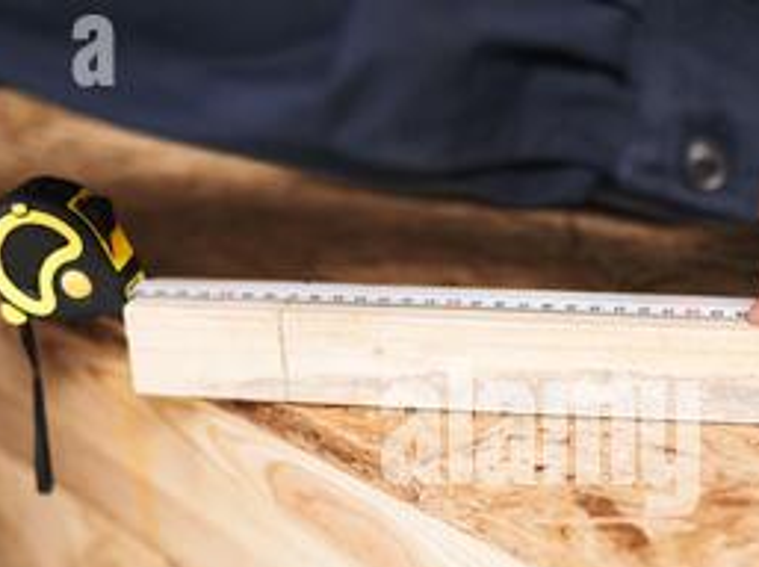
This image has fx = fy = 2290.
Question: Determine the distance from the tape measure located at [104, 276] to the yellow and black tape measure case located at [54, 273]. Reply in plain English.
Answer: Around 0.021 m.

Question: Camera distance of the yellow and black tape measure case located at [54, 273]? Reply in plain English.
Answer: The depth is 0.997 m.

